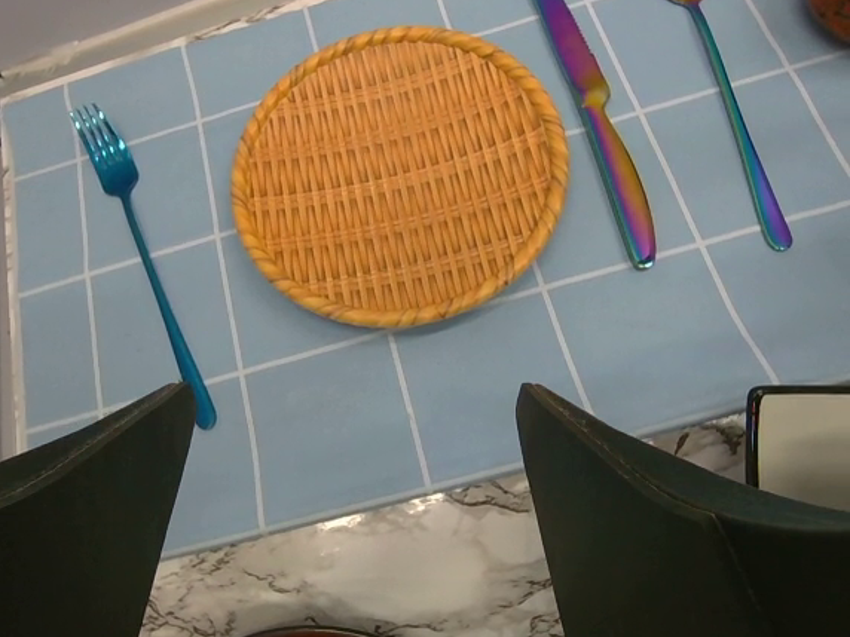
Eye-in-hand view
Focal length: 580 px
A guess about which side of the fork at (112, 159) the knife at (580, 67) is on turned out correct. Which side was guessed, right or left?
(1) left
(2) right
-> 2
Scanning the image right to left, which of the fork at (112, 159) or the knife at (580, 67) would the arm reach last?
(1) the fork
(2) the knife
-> 1
